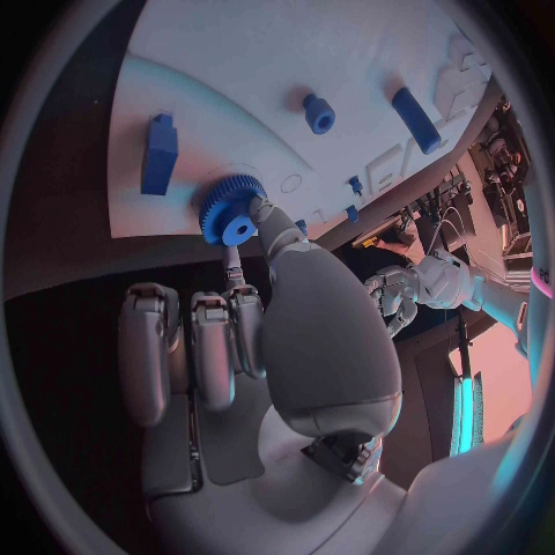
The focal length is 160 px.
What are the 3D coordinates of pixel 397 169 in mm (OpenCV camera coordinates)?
(185, -129, 167)

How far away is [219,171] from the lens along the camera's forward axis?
96mm

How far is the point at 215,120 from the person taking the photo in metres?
0.063

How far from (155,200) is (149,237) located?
0.051m

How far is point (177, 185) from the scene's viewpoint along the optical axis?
0.088 m

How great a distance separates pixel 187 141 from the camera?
0.215 ft

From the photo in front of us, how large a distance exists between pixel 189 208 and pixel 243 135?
66 millimetres

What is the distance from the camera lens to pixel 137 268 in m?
0.153

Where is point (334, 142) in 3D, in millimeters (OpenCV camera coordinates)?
(47, -82, 97)

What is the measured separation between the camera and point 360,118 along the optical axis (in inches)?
3.06

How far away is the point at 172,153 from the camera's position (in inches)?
1.79

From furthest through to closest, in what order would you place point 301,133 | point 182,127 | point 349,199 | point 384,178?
point 349,199 > point 384,178 > point 301,133 > point 182,127

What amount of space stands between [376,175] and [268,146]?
0.539ft

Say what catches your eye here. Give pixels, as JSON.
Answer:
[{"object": "gear", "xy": [232, 209]}]

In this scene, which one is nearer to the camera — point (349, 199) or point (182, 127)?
point (182, 127)

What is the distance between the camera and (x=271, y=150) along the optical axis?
97 mm

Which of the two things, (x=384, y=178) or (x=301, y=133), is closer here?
(x=301, y=133)

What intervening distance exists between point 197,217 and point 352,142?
5.74 inches
